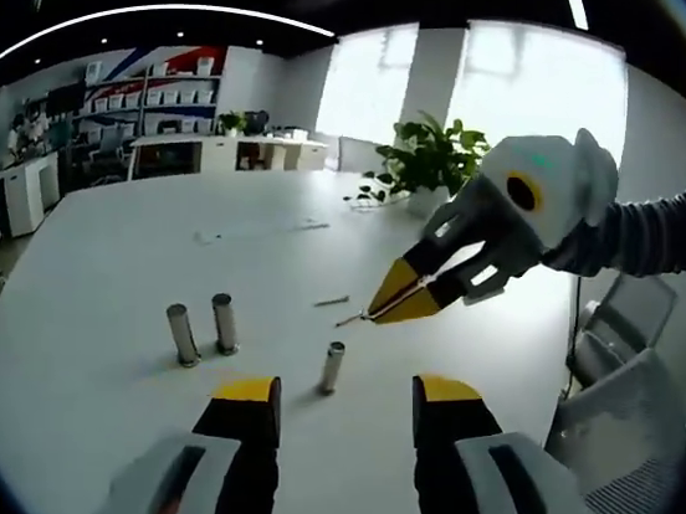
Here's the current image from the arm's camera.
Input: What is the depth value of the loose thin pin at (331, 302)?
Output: I'd say 35.6cm.
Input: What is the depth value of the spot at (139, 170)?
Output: I'd say 326.1cm.
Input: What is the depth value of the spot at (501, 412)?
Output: I'd say 22.3cm.
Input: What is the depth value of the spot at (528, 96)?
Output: I'd say 169.7cm.
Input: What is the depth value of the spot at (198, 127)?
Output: I'd say 384.6cm.
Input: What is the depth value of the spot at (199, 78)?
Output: I'd say 346.7cm.
